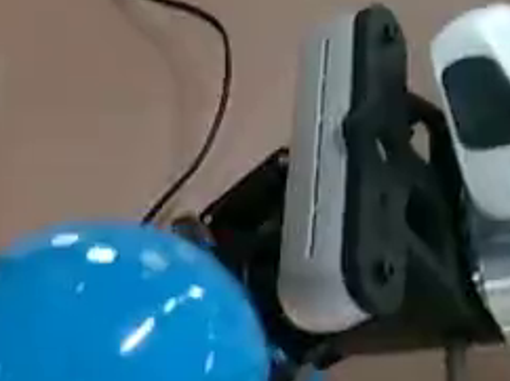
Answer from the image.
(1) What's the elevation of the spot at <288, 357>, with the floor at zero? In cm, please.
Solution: Measured up from the floor, the spot at <288, 357> is at 15.8 cm.
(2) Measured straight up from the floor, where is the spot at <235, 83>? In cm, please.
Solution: Relative to the floor, the height of the spot at <235, 83> is 0.0 cm.
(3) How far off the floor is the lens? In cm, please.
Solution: The lens's height over the floor is 45.6 cm.
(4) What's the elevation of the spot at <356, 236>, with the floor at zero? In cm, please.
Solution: Relative to the floor, the height of the spot at <356, 236> is 21.9 cm.
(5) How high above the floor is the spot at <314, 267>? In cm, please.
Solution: Measured up from the floor, the spot at <314, 267> is at 21.1 cm.
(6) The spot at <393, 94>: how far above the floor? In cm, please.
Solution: Relative to the floor, the height of the spot at <393, 94> is 20.8 cm.
